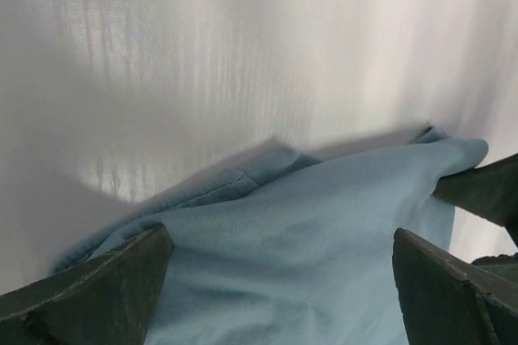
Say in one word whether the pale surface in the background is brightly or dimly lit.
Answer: Brightly
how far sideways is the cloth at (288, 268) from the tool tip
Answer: The arm's lateral step to align the jaws with the cloth at (288, 268) is 0.6 centimeters right.
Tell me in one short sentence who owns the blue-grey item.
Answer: I can't tell from the photo who owns it.
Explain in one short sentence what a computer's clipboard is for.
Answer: It temporarily holds copied or cut data so that it can be pasted elsewhere.
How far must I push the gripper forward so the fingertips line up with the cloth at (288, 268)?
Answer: The forward offset of the cloth at (288, 268) from the gripper's fingertips along the tool axis is 1.3 centimeters.
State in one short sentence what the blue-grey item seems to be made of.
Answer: It seems to be made of soft fabric.
